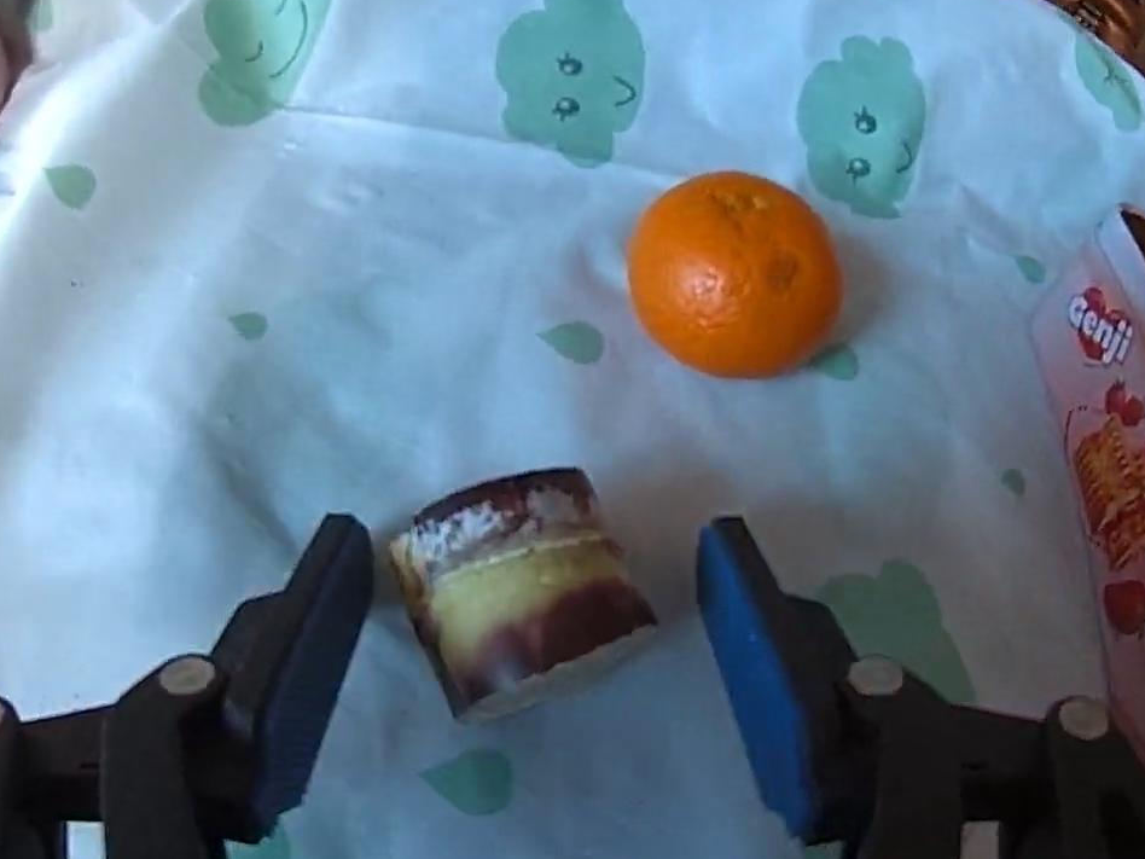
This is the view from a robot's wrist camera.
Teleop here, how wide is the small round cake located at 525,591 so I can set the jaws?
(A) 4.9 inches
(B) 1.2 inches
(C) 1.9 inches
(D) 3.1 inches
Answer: B
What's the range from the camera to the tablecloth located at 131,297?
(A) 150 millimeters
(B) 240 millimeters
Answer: A
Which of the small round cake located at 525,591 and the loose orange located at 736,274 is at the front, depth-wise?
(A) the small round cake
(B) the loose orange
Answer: A
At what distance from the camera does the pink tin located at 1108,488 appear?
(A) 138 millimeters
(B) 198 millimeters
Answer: A
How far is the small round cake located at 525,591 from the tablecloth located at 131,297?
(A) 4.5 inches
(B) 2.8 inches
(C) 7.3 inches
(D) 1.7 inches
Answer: A
